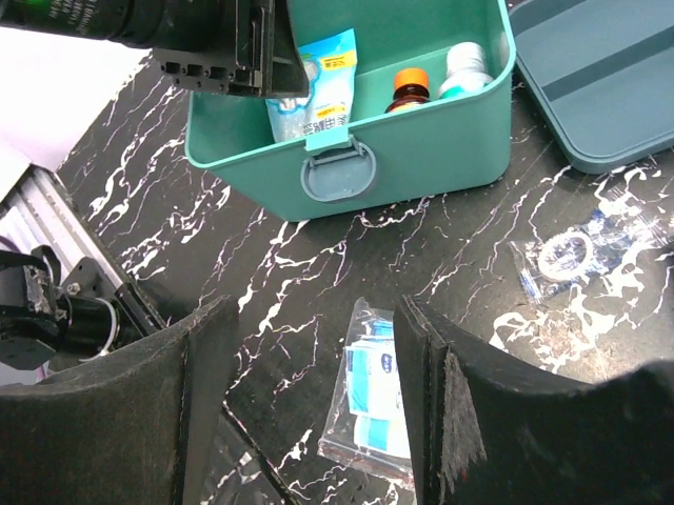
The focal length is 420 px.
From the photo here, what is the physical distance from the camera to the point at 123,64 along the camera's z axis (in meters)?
0.571

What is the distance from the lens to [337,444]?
312mm

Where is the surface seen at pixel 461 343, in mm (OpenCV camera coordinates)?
(29, 20, 96)

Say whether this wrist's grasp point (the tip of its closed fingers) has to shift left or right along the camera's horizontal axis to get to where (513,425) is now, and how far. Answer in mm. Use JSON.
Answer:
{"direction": "right", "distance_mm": 32}

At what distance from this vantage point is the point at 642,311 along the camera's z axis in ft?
0.863

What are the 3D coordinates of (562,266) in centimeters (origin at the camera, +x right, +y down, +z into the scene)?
(15.1, 0.7, 27.6)

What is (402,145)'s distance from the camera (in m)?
0.257

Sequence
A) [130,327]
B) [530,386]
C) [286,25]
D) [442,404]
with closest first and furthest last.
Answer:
1. [530,386]
2. [442,404]
3. [286,25]
4. [130,327]

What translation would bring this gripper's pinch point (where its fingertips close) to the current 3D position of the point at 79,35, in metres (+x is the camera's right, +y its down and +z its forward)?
(-0.110, -0.118, 0.037)

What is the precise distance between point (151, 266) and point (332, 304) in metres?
0.219

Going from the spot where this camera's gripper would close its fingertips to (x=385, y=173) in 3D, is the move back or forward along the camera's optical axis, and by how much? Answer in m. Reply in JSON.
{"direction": "forward", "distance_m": 0.140}

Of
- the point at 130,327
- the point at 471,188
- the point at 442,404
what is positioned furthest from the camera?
the point at 130,327

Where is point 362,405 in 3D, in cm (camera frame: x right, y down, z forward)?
(1.8, 10.9, 30.3)

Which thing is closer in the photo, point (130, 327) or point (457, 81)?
point (457, 81)

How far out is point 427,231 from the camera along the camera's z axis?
33.4cm

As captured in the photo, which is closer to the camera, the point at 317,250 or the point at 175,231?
the point at 317,250

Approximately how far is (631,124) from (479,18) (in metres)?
0.144

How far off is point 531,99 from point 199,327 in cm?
32.9

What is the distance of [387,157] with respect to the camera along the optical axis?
10.56 inches

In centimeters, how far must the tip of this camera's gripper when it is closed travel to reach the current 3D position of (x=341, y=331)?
19.5

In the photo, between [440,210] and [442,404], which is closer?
[442,404]

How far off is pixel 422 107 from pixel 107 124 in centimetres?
48.9

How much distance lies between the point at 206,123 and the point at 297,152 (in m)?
0.093

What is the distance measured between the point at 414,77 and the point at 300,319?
22.1 centimetres

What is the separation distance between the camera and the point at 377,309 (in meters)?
0.324

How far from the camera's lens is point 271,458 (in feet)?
1.088

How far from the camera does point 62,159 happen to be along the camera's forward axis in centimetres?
57.2
